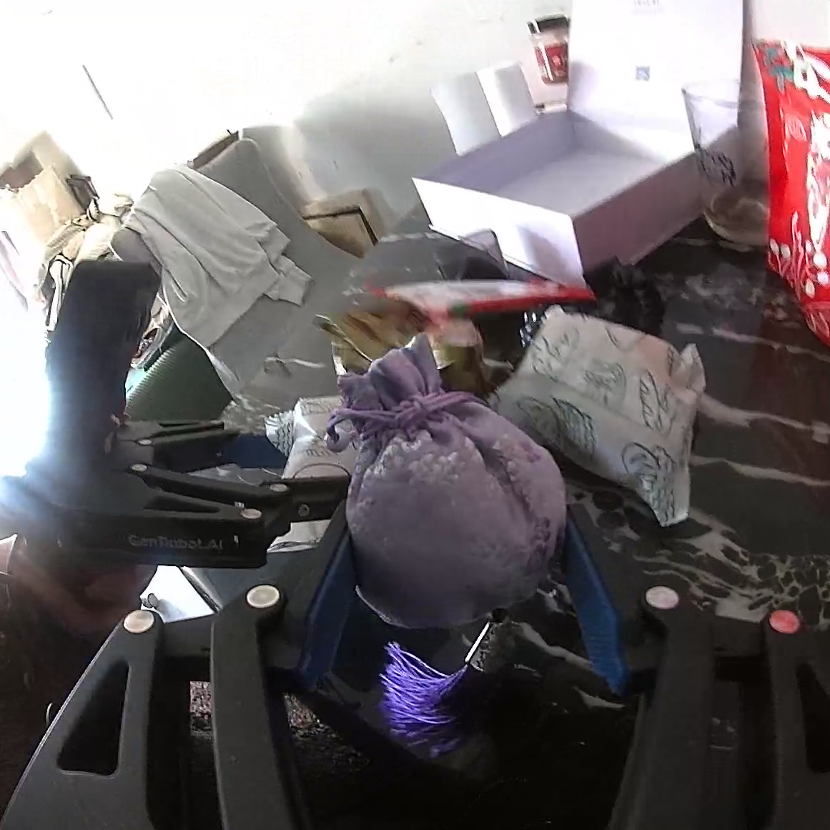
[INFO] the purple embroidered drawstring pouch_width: 5.3cm.
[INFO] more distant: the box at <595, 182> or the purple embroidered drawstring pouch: The box.
